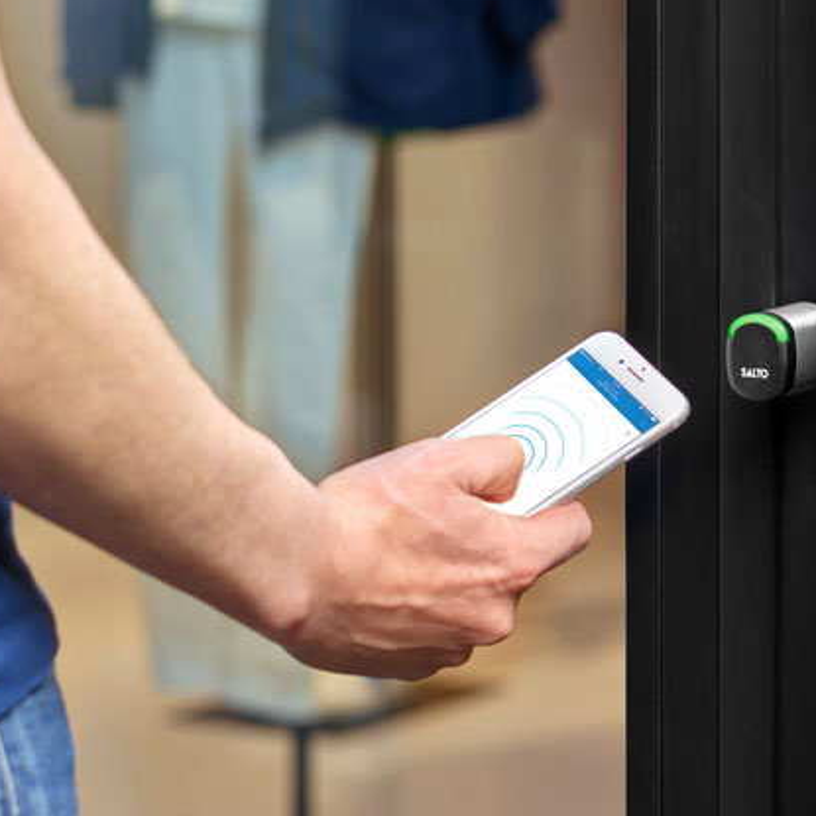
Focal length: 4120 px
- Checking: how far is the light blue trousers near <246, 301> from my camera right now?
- 4.45 meters
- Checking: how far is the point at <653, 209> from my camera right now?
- 4.06 meters
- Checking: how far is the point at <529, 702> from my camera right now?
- 4.31 meters
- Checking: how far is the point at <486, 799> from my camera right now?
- 4.50 meters
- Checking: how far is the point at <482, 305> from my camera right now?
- 4.33 meters
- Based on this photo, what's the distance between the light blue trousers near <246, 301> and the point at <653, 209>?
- 0.61 meters
